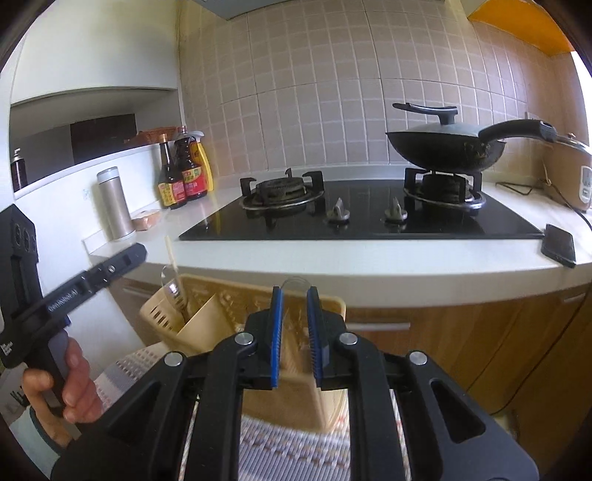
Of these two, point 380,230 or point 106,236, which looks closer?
point 380,230

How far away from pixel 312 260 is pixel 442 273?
0.165 metres

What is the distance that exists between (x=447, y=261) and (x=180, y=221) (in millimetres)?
590

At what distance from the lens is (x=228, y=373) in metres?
0.060

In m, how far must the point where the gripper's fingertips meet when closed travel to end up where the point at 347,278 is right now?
0.141

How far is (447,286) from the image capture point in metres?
0.226

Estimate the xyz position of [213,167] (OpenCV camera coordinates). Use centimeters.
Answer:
(-34.9, -31.1, 89.5)

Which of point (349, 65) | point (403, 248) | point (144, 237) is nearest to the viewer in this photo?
point (403, 248)

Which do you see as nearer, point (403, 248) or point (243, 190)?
point (403, 248)

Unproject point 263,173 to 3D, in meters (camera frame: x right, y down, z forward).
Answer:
(-0.122, -0.257, 0.844)

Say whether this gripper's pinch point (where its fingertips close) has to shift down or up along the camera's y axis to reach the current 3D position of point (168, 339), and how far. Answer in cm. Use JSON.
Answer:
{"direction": "down", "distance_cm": 4.9}

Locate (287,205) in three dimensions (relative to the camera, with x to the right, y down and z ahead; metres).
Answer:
(-0.016, -0.076, 0.498)

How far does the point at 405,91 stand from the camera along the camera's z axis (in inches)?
23.04

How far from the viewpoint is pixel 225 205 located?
62.7cm

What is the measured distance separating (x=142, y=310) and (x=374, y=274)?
0.252m

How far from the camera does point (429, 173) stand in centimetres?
48.5

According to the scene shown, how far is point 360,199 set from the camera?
49.2 cm

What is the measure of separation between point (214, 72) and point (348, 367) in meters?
1.024

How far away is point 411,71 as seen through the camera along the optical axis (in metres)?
0.541

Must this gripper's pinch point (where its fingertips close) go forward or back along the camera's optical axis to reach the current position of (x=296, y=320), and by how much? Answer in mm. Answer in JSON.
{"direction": "forward", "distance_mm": 64}

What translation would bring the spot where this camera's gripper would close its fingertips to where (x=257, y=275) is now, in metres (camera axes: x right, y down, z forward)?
(-0.049, 0.009, 0.158)

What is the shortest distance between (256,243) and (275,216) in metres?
0.116

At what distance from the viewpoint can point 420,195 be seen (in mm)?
454

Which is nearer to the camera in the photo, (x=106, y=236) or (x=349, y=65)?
(x=106, y=236)

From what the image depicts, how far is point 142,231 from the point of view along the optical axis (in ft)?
1.750

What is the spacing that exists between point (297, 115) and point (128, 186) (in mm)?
633

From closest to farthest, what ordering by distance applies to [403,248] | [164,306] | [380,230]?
[164,306] → [403,248] → [380,230]
